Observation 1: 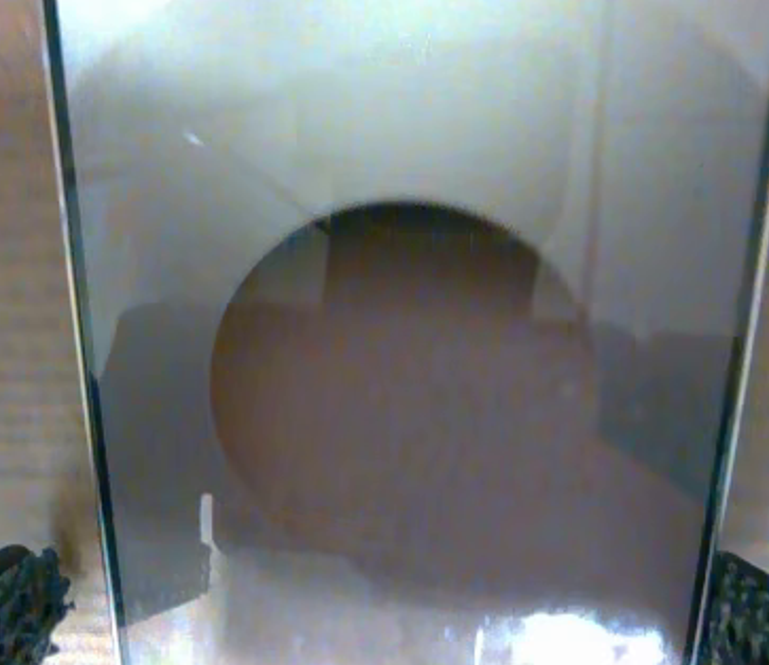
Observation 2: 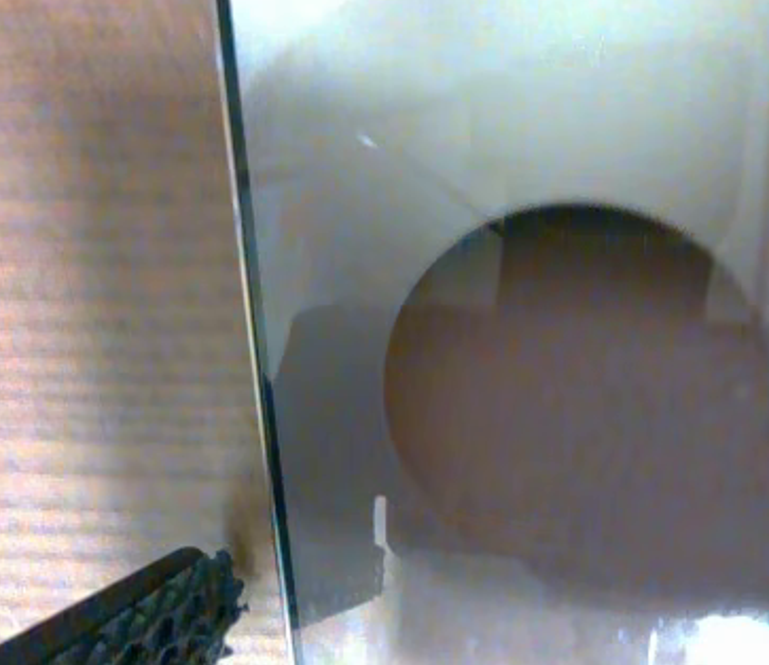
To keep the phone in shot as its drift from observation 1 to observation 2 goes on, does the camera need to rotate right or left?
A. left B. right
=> B
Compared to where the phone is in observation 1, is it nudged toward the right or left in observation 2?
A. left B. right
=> B
